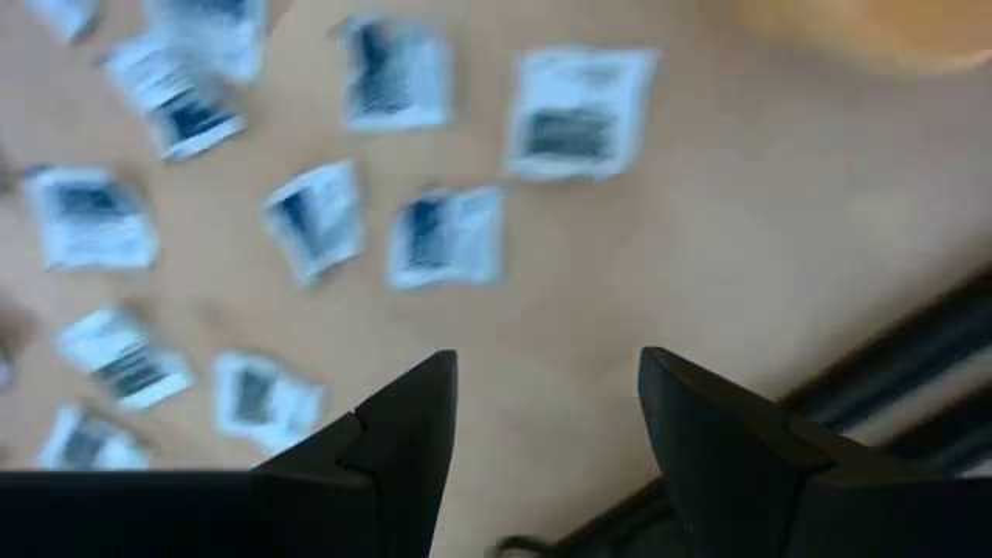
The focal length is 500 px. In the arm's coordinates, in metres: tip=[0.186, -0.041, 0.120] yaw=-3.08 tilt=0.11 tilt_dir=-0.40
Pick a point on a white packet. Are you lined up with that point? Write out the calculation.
White packet: pixel (577, 118)
Going straight down, the gripper lands at: (548, 240)
Gap right in the image ≈ 0.010 m
Gap up in the image ≈ 0.052 m
Image right, in the arm's axes = (cos(yaw), sin(yaw)) = (cos(-3.08), sin(-3.08)) = (-0.998, -0.062)
Image up, in the arm's axes = (-sin(yaw), cos(yaw)) = (0.062, -0.998)
Move = gap right · image right + gap up · image up = 0.010 · (-0.998, -0.062) + 0.052 · (0.062, -0.998) = (-0.007, -0.053) m
New position = tip + move = (0.186, -0.041) + (-0.007, -0.053) = (0.179, -0.094) m
Distance to move = √((-0.007)² + (-0.053)²) = 0.053 m
Lined up (within 0.02 m)? 0.053 ≥ 0.02, so no
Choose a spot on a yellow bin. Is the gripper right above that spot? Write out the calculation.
Yellow bin: pixel (935, 41)
Going straight down, the gripper lands at: (548, 240)
Gap right in the image ≈ 0.099 m
Gap up in the image ≈ 0.072 m
Image right, in the arm's axes = (cos(yaw), sin(yaw)) = (cos(-3.08), sin(-3.08)) = (-0.998, -0.062)
Image up, in the arm's axes = (-sin(yaw), cos(yaw)) = (0.062, -0.998)
Move = gap right · image right + gap up · image up = 0.099 · (-0.998, -0.062) + 0.072 · (0.062, -0.998) = (-0.094, -0.078) m
New position = tip + move = (0.186, -0.041) + (-0.094, -0.078) = (0.092, -0.119) m
Distance to move = √((-0.094)² + (-0.078)²) = 0.122 m
Lined up (within 0.02 m)? 0.122 ≥ 0.02, so no
